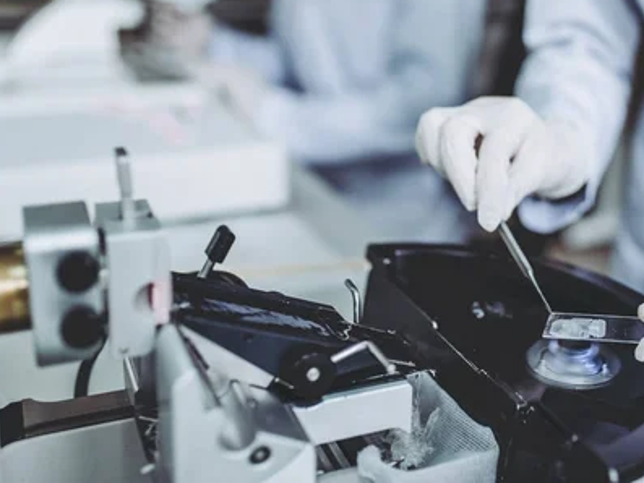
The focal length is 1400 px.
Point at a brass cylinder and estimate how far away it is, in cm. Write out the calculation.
Pixel: (2, 287)
Edge pixels: (0, 245), (5, 333)
Apparent size = sqrt((5 - 0)^2 + (333 - 245)^2) = 88 px
Actual size: about 5.2 cm
Distance = focal length * actual size / apparent size = 1400 * 5.2 / 88 = 82.7 cm
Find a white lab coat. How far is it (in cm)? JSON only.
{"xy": [370, 52], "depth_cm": 224.1}
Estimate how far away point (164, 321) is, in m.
0.84
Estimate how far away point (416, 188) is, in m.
2.17
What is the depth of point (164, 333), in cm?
83.7
